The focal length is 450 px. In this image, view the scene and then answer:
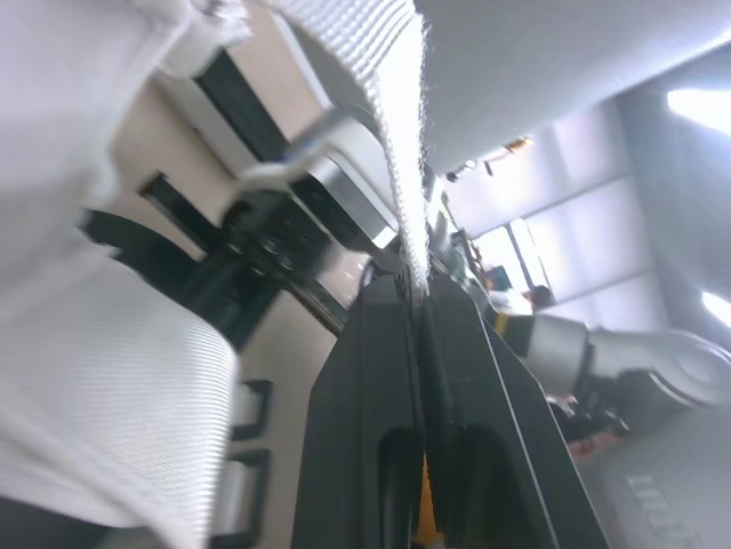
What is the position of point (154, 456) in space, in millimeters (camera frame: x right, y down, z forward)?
(-51, 43, 105)

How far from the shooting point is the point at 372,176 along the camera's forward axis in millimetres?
160

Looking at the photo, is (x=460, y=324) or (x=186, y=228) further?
(x=186, y=228)

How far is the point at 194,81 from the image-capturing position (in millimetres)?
323

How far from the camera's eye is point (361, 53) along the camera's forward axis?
0.218ft

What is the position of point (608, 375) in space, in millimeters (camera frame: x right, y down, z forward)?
(183, 79, 347)

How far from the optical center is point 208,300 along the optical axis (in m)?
0.178

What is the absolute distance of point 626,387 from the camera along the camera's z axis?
34.1 centimetres

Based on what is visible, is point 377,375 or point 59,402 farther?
point 59,402

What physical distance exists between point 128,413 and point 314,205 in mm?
94

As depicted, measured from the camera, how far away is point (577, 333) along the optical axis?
14.43 inches

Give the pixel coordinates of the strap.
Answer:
(400, 137)

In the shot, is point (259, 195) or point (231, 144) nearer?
point (259, 195)

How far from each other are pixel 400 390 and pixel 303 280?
0.143 metres

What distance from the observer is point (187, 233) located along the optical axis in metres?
0.198

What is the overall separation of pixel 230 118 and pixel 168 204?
17.7 centimetres

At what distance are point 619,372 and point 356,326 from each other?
1.115 ft

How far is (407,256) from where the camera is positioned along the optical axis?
79 mm
